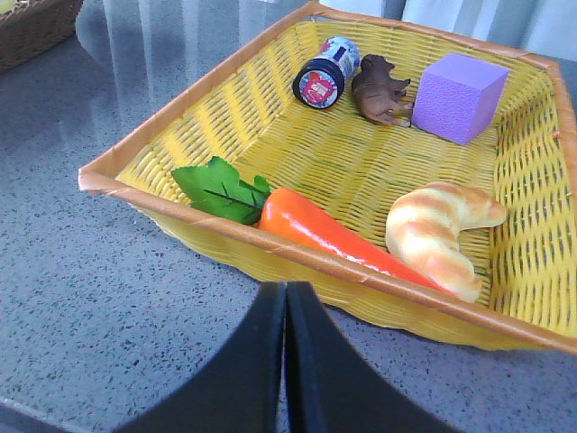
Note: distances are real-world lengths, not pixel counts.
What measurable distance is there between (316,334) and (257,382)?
18 mm

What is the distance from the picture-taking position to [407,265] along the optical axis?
0.287 m

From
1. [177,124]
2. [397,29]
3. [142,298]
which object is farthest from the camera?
[397,29]

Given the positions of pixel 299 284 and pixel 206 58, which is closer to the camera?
pixel 299 284

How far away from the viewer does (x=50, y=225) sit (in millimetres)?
321

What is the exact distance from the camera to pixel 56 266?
0.296 metres

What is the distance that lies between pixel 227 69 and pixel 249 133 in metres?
0.060

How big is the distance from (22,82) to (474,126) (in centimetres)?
45.7

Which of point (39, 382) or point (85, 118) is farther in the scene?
point (85, 118)

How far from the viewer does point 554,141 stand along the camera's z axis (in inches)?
14.45

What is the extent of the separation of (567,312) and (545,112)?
0.809ft

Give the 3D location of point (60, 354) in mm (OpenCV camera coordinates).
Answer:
(-127, 84, 252)

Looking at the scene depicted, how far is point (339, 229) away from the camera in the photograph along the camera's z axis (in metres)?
0.280

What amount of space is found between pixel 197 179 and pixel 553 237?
0.228m

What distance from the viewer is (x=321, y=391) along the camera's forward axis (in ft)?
0.212

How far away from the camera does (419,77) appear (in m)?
0.497

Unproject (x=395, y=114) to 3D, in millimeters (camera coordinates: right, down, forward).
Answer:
(111, -93, 452)

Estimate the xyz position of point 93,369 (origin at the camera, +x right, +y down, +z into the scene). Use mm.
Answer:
(-106, 90, 248)

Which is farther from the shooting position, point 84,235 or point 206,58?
point 206,58

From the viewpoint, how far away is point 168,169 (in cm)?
30.4

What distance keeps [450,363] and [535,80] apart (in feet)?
1.132

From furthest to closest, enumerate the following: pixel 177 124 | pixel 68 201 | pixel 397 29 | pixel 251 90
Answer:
pixel 397 29, pixel 251 90, pixel 68 201, pixel 177 124

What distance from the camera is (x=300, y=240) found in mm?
271
